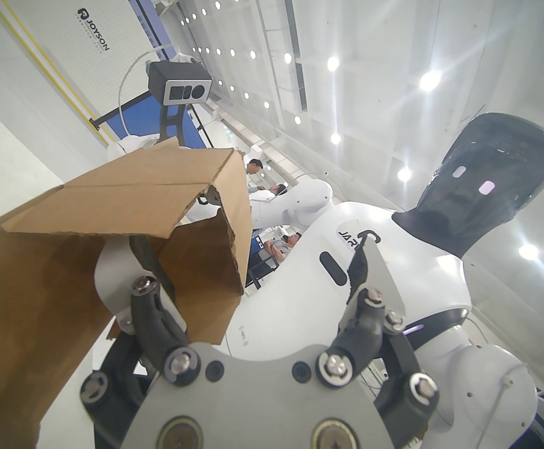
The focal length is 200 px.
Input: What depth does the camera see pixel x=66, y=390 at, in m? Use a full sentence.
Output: Pixel x=66, y=390 appears at a camera distance of 0.26 meters.
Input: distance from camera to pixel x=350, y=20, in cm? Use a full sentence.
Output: From the lens, pixel x=350, y=20 is about 338 centimeters away.
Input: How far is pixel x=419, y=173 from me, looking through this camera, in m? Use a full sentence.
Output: Pixel x=419, y=173 is at a depth of 3.93 meters.
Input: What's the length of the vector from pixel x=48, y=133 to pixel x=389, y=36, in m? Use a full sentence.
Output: As the crow flies, pixel x=48, y=133 to pixel x=389, y=36 is 4.86 meters.
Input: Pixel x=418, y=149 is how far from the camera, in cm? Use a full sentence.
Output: In camera coordinates, pixel x=418, y=149 has a depth of 373 centimeters.
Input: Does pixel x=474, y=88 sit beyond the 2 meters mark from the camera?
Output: Yes
